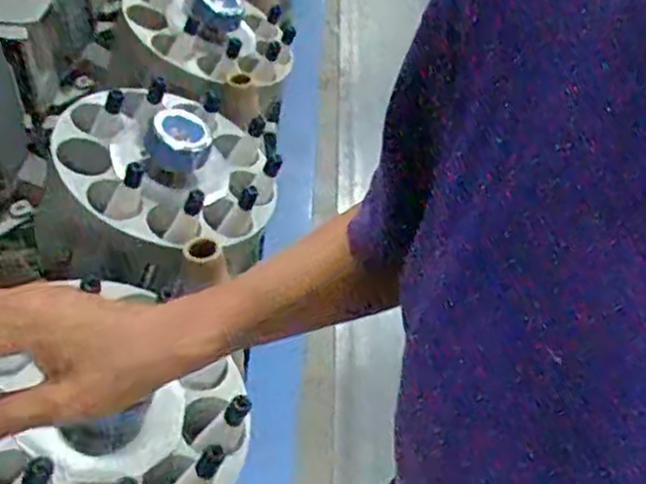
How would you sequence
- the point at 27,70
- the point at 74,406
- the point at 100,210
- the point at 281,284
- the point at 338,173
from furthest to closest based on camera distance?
the point at 338,173, the point at 27,70, the point at 100,210, the point at 281,284, the point at 74,406

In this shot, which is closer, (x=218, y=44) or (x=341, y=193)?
(x=218, y=44)

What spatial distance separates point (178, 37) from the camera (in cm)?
92.5

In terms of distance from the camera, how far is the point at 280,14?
113.8cm

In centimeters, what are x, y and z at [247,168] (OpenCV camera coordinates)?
(-9.1, -8.8, 86.1)

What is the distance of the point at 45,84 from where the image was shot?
105.1 centimetres

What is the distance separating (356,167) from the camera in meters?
2.364

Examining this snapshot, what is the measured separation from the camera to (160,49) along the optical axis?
100.7 centimetres

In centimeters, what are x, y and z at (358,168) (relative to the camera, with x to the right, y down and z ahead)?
(11.9, -24.4, 236.7)

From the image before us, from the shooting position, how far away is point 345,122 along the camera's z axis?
7.536ft

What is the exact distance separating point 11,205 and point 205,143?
294 mm

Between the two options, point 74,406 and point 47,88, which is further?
point 47,88

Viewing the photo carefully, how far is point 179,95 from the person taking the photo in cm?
86.9

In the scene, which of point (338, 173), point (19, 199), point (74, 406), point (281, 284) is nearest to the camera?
point (74, 406)

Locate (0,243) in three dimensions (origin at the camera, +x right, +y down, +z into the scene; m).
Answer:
(-0.403, 0.002, 0.911)

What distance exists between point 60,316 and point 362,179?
6.746 ft

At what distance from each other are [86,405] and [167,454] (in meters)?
0.238

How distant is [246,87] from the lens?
3.010 feet

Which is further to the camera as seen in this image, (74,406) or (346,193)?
(346,193)

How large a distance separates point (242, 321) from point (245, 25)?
2.338ft

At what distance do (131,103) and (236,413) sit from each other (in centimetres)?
39.1

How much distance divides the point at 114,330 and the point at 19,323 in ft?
0.150

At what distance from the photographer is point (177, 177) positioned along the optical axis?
0.788 meters
